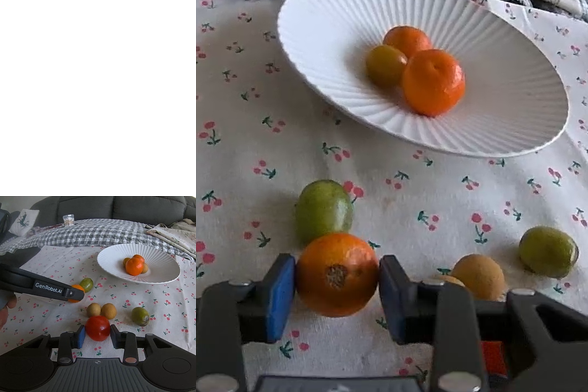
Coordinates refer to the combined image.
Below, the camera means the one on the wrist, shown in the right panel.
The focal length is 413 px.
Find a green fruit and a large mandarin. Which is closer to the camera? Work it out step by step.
Green fruit: pixel (324, 211), depth ≈ 18.5 cm
Large mandarin: pixel (434, 82), depth ≈ 24.3 cm
Comparison: 18.5 < 24.3
Answer: green fruit
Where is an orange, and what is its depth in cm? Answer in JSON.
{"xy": [337, 273], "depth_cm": 13.8}
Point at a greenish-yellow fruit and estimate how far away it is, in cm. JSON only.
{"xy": [385, 66], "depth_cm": 26.7}
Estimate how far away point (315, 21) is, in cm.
27.9
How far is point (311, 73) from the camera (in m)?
0.23
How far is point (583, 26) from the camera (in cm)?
41.6
